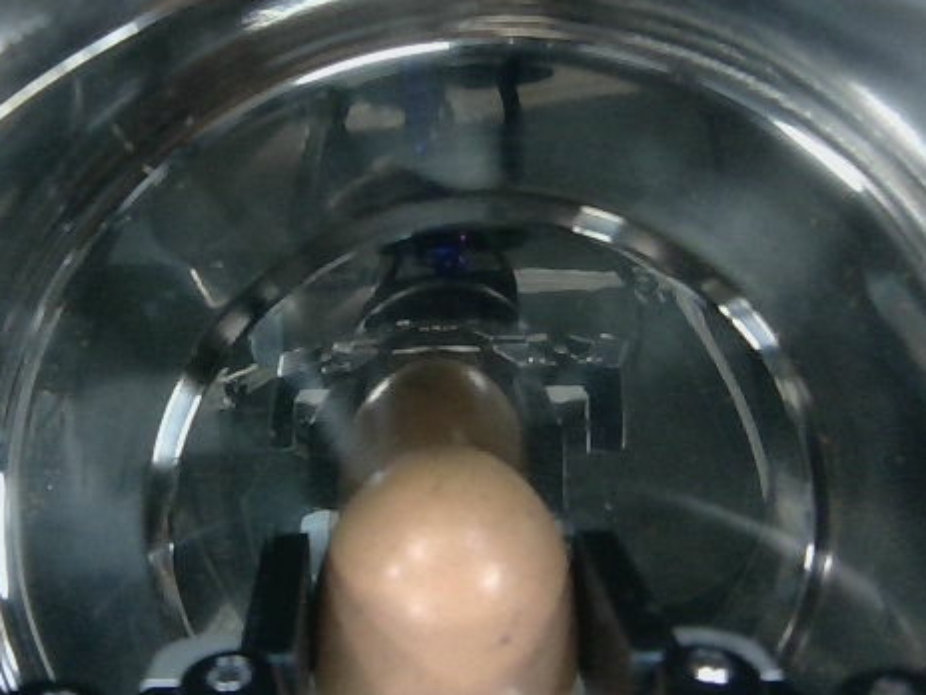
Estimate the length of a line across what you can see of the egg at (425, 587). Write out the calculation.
Physical size ≈ 3.7 cm
Edges: (320, 587), (571, 587)
Size in pixels = 571 − 320 = 251 px
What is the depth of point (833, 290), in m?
0.162
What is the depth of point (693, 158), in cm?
16.2
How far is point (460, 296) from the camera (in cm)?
18.1
